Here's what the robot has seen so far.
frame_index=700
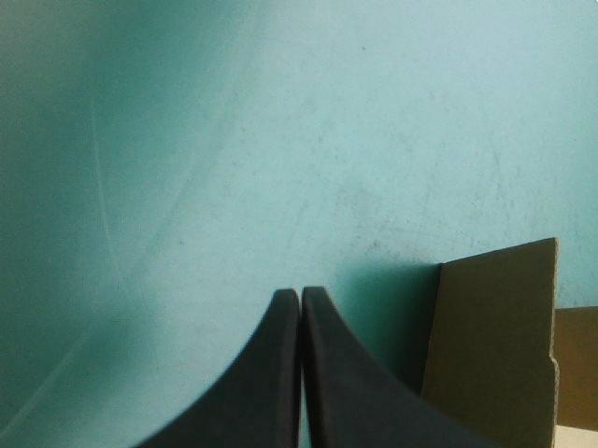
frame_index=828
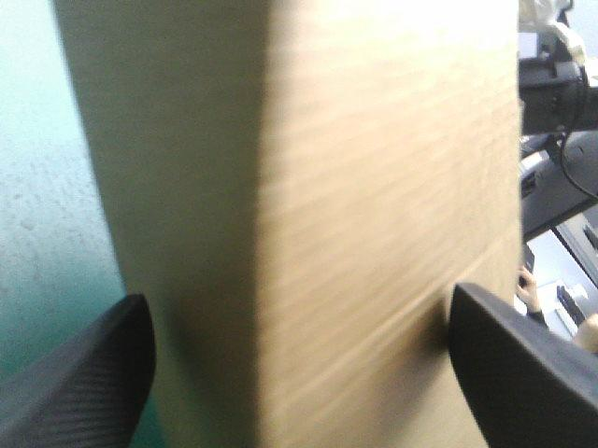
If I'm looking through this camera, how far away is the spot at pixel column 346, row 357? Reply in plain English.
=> Depth: 97 mm.
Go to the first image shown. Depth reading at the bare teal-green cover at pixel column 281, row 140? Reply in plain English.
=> The depth is 299 mm.
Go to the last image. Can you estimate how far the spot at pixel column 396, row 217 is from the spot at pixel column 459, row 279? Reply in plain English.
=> That's roughly 38 mm.
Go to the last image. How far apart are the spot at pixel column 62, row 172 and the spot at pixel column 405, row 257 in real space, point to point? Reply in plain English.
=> I'd say 384 mm.
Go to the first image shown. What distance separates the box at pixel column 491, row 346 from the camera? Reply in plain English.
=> Somewhere near 260 mm.
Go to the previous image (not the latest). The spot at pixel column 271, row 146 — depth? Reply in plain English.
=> I'd say 294 mm.
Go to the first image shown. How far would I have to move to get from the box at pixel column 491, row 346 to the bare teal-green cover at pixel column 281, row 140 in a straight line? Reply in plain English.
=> My estimate is 173 mm.
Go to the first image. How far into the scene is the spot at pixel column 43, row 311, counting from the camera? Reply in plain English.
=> Estimated at 219 mm.
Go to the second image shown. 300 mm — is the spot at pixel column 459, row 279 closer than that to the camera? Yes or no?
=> yes
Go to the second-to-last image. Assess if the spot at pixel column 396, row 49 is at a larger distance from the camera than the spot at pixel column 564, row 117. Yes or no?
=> no
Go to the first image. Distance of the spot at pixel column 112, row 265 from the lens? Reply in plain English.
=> Looks like 237 mm.
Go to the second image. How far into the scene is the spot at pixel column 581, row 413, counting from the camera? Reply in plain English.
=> Maybe 68 mm.
